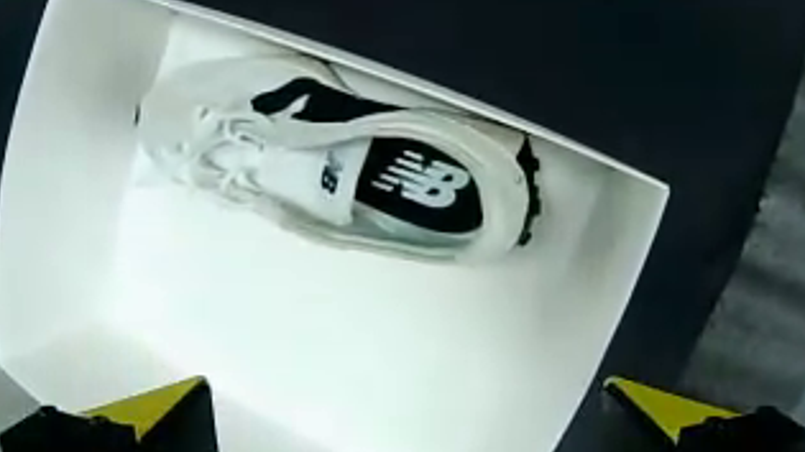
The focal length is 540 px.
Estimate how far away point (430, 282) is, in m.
0.386
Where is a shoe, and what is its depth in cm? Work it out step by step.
Position in the image: (269, 134)
Opposite edges: (312, 235), (360, 97)
Apparent size = sqrt((360 - 312)**2 + (235 - 97)**2) = 146 px
Actual size ~ 8.7 cm
Distance from the camera = focal length * actual size / apparent size = 540 * 8.7 / 146 = 32.2 cm
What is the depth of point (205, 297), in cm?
42.7
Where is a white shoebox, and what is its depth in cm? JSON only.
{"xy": [399, 394], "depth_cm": 39.9}
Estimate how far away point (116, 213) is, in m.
0.432
